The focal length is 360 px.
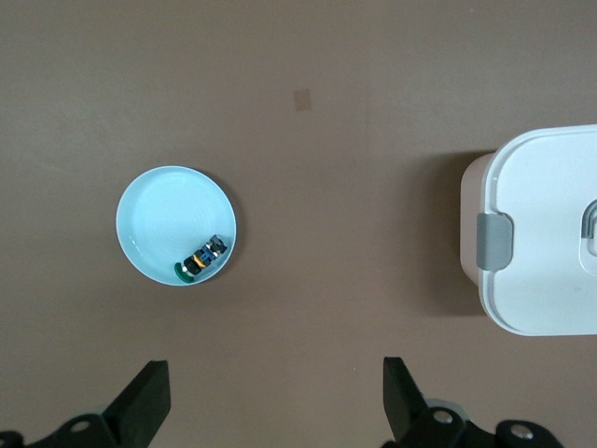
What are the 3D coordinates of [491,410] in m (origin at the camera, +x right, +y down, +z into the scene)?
(0.317, 0.304, 0.599)

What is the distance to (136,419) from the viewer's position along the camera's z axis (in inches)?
4.74

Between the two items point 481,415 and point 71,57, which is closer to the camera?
point 71,57

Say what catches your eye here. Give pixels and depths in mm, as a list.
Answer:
- blue plate [159,225]: 563 mm

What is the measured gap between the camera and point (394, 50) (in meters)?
0.509

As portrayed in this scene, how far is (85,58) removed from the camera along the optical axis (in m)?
0.525

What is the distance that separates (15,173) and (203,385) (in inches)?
17.84

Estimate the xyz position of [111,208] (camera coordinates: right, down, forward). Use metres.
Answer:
(-0.297, -0.031, 0.562)

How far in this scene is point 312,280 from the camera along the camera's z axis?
1.873ft

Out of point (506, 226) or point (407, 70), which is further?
point (407, 70)

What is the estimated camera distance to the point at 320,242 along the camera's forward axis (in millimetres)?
560

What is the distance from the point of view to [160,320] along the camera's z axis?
59.1cm

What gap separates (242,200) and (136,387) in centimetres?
44.0

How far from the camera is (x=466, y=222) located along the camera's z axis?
484 mm

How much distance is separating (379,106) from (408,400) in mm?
476

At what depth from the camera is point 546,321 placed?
411 millimetres

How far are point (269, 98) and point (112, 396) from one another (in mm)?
562

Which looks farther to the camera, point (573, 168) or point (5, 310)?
point (5, 310)
